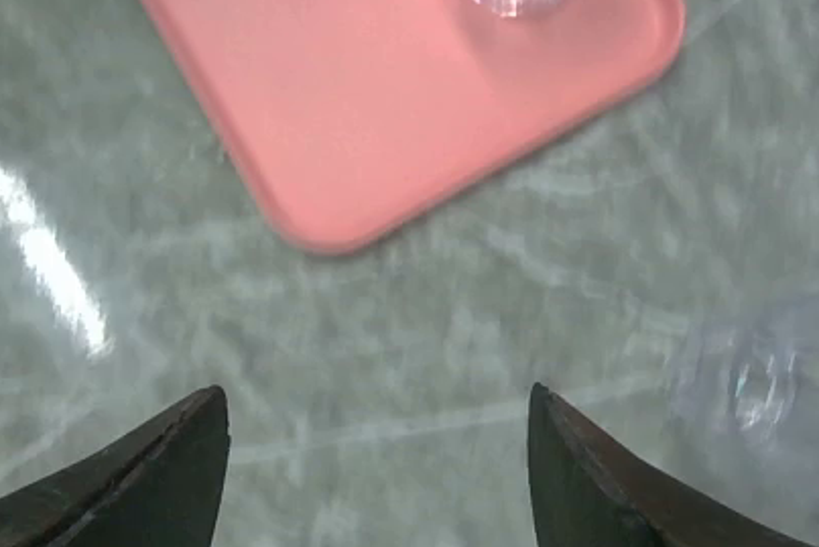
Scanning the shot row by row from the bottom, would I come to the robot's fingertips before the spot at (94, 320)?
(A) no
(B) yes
B
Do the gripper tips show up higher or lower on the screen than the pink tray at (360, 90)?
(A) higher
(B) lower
B
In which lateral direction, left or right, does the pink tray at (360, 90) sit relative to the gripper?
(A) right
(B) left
B
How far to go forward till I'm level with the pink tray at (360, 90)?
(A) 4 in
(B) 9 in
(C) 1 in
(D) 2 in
B
